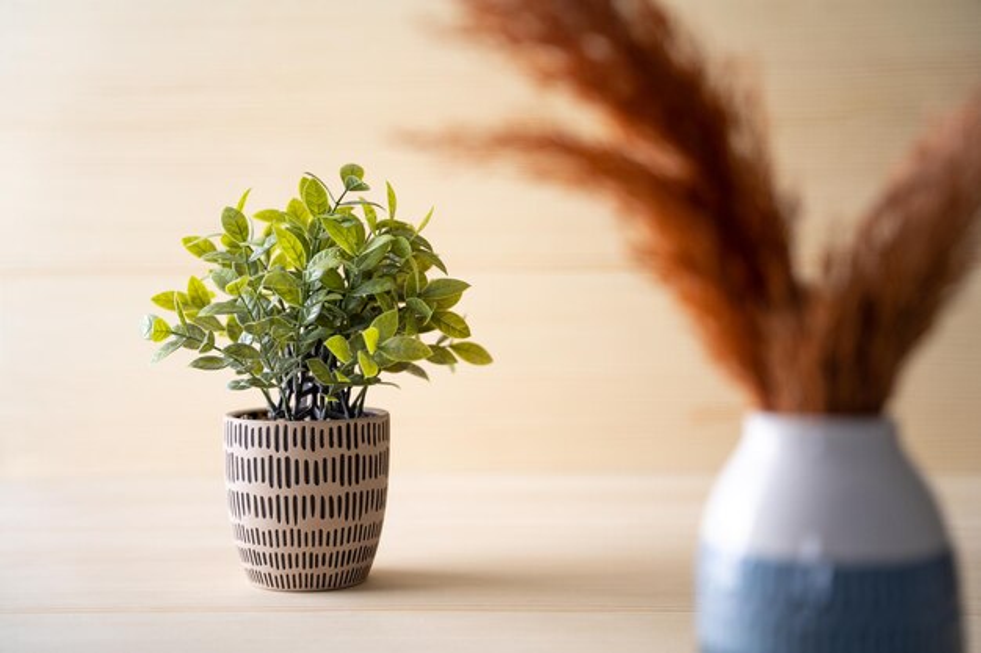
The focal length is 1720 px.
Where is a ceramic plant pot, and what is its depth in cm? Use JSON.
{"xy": [306, 498], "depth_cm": 93.2}
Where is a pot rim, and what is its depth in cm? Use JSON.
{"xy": [351, 420], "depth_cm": 93.7}
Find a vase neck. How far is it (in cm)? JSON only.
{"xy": [820, 434], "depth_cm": 67.9}
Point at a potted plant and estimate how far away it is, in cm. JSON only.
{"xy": [312, 368], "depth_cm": 92.4}
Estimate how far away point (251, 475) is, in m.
0.936
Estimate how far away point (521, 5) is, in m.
0.662
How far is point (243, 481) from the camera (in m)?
0.939
